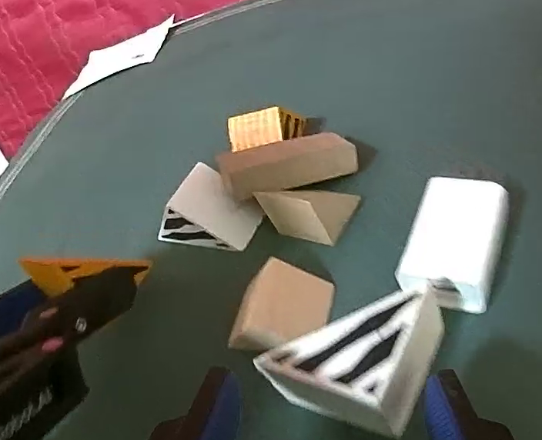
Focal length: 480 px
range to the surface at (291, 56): 0.355 metres
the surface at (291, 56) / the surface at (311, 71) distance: 0.041 metres
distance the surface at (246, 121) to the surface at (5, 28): 0.678 metres
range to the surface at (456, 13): 0.314 metres
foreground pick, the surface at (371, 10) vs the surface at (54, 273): The surface at (54, 273)
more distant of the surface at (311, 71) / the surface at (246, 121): The surface at (311, 71)
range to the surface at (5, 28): 0.673 metres
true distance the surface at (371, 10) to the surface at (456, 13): 0.079 metres
